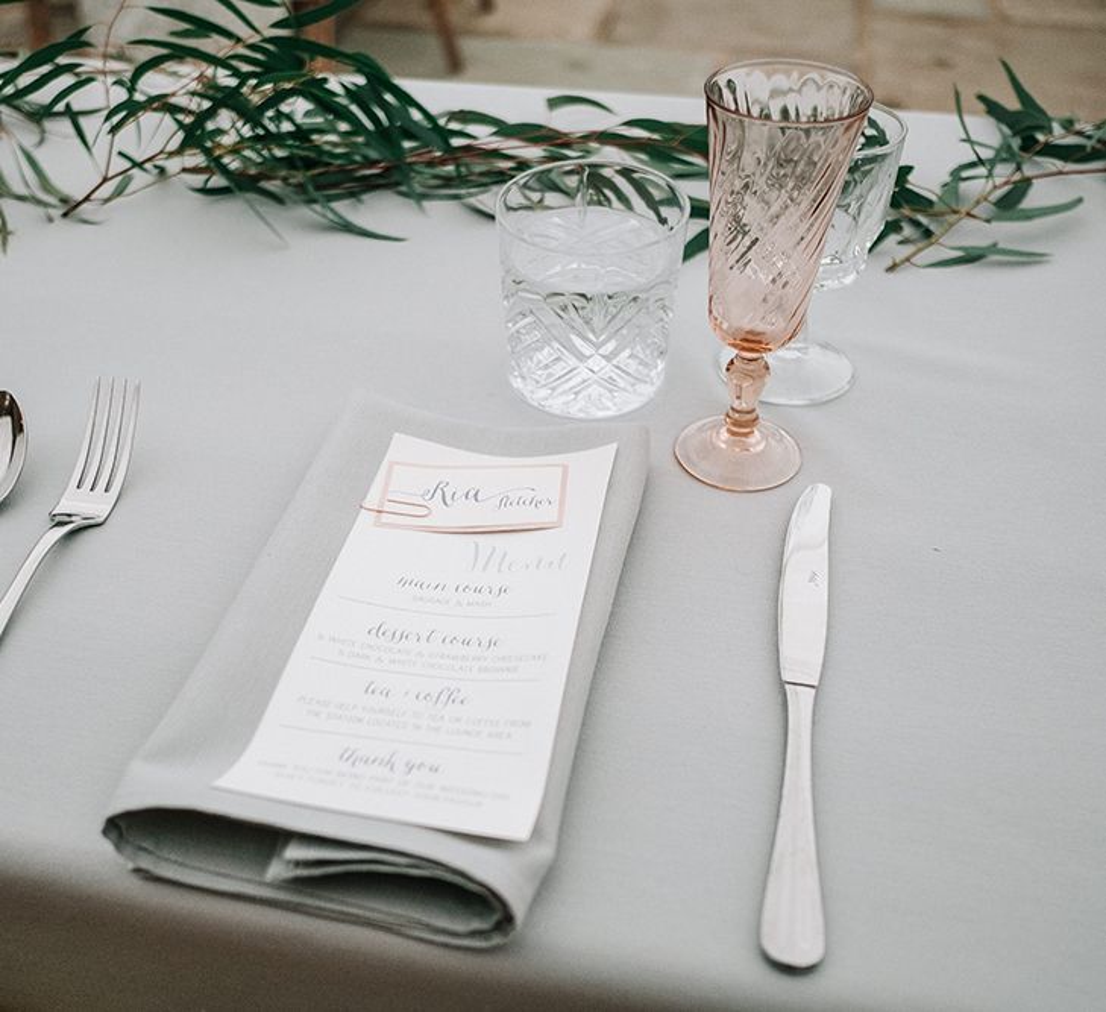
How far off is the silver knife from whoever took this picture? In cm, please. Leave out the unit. 62.5
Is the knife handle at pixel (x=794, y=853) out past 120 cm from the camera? nope
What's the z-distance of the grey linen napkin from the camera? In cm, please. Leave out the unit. 65.8
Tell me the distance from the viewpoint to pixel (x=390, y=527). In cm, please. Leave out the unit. 73.0
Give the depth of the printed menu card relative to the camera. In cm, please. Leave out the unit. 67.4
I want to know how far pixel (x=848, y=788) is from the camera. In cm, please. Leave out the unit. 63.8
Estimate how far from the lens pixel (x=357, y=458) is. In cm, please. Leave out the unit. 76.4
